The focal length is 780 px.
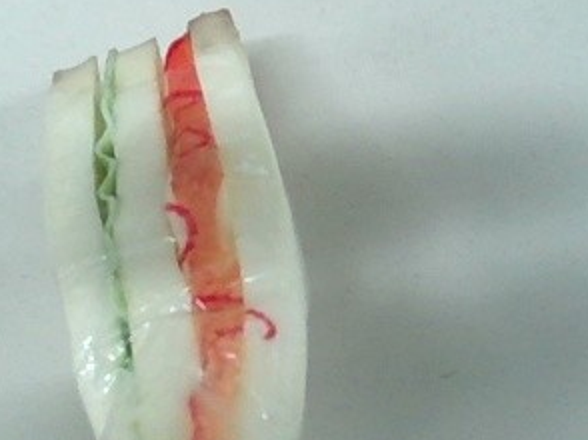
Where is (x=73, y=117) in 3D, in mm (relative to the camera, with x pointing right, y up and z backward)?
(-42, 20, -146)

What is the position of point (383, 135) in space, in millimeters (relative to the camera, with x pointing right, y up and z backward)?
(27, 26, -239)

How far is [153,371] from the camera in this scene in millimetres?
122

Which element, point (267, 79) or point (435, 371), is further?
point (435, 371)

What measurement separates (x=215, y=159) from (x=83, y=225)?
26 millimetres

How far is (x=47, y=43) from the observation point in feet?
0.74

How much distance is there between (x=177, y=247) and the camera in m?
0.13

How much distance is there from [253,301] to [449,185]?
5.21 inches

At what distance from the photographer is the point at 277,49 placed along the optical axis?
0.758 ft

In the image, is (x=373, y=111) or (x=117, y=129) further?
(x=373, y=111)

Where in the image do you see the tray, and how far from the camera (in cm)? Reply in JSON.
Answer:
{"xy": [569, 157], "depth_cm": 24.6}

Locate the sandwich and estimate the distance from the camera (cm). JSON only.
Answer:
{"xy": [179, 319], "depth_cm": 12.4}

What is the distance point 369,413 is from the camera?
0.852 feet

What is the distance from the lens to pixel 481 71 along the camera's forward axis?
9.36 inches

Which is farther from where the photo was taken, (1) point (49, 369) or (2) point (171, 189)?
(1) point (49, 369)

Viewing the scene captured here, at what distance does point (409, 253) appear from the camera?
0.815 feet

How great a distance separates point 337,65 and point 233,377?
133 mm

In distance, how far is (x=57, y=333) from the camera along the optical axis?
24.5cm

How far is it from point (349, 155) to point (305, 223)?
0.03 meters
